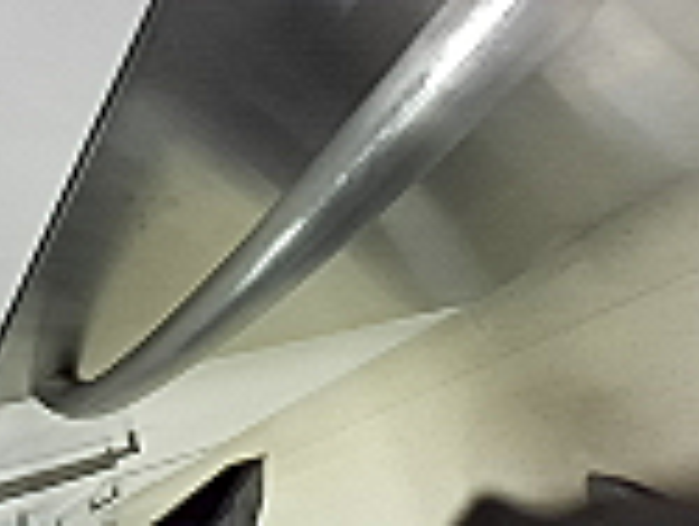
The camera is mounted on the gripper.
What's the depth of point x=433, y=433 in this frame?
41.9 inches.

What's the depth of point x=601, y=377 in this frame?
32.7 inches.

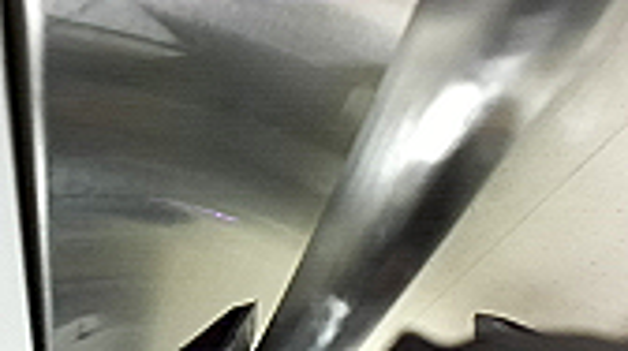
What's the depth of point x=607, y=222 in this frame?
27.1 inches.

What's the depth of the shiny handle bar @ x=420, y=169 in this frame?
3.6 inches.

